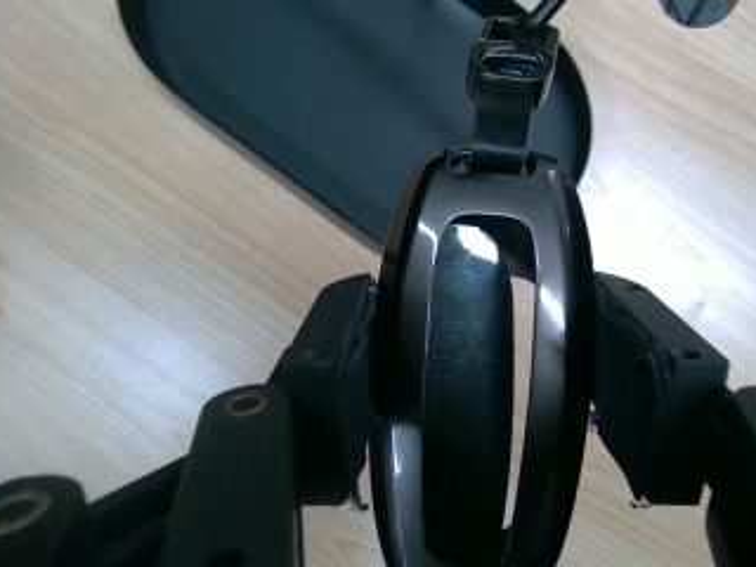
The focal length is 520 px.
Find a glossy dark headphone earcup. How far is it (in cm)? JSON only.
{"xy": [471, 336], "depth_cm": 9.1}
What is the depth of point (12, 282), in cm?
33.5
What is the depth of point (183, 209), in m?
0.326
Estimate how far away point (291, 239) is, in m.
0.324
